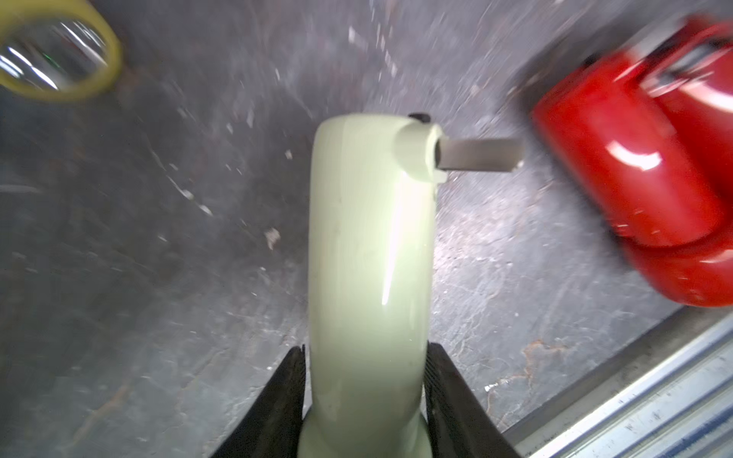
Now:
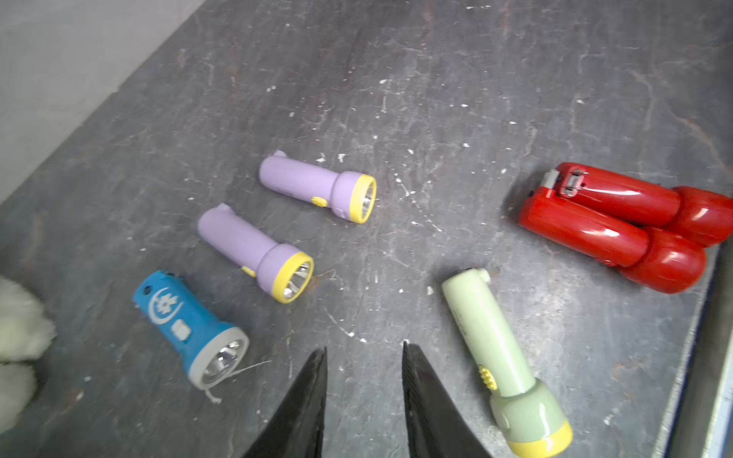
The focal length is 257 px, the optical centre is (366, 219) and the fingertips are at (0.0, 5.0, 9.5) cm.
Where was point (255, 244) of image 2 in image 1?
out of view
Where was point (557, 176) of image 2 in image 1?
[667, 37]
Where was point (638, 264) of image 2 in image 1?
[667, 250]
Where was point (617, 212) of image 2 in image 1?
[710, 160]
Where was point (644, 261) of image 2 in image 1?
[681, 250]
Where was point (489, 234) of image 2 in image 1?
[473, 112]
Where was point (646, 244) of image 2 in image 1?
[709, 229]
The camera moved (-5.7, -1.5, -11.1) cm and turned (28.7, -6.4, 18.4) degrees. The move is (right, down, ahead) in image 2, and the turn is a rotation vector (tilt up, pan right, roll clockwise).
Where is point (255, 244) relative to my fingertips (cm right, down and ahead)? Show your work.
Match in image 1: out of view, so can't triangulate
Depth by eye ≈ 24.6 cm
Right of the camera = (x − centre x) × depth / focal length = (255 − 366) × 24.6 / 257 = -10.6 cm
Down from the camera = (y − centre y) × depth / focal length = (244 − 219) × 24.6 / 257 = 2.4 cm
From the fingertips = (right, down, depth) − fingertips = (-10.6, 2.4, 24.6) − (0.0, 5.0, 9.5) = (-10.6, -2.6, 15.1) cm
Is that point where the fingertips would close? no
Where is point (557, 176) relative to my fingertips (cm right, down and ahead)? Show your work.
Match in image 1: (667, 37)
Lens distortion: small
Corrected for the turn = (667, 37) rotated by (-28.7, 6.4, -18.4) degrees = (603, 107)
Disparity in y = 107 − 176 = -69 px
Pixels from centre = 107 − 219 = -112 px
Depth = (focal length × move down − pixels from centre × move ahead) / disparity = (257 × (-1.5) − (-112) × (-11.1)) / (-69) = (-385.5 − 1243.2) / (-69) = -1628.7 / (-69) = 23.6 cm
Right of the camera ≈ 17.6 cm
Down from the camera ≈ -3.7 cm
From the fingertips = (right, down, depth) − fingertips = (17.6, -3.7, 23.6) − (0.0, 5.0, 9.5) = (17.6, -8.7, 14.1) cm
Is that point where the fingertips would close? no
